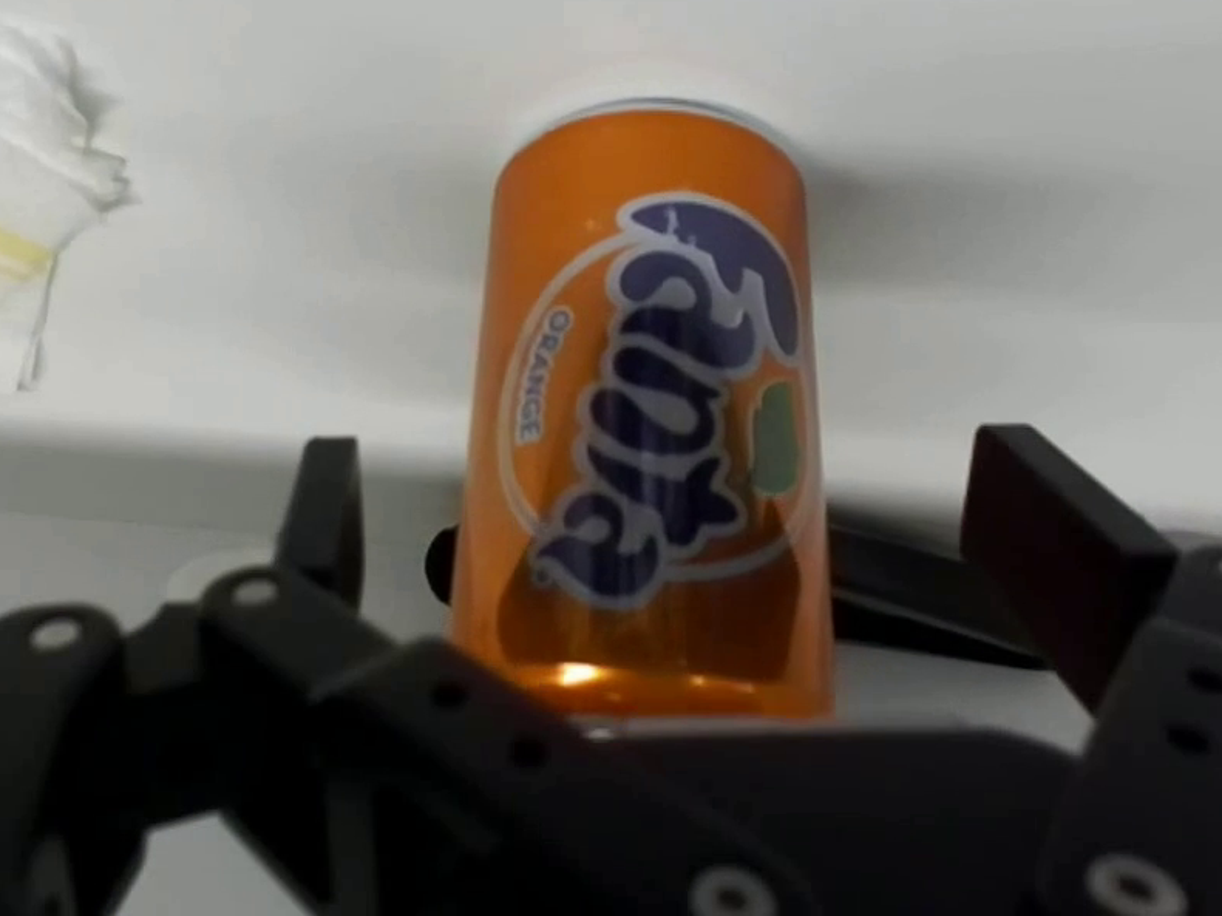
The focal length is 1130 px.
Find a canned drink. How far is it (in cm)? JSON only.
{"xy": [663, 391], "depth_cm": 16.7}
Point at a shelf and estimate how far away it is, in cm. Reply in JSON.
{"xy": [317, 237], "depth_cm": 23.8}
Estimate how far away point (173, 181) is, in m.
0.225
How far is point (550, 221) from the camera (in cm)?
18.7
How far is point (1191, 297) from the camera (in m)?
0.228
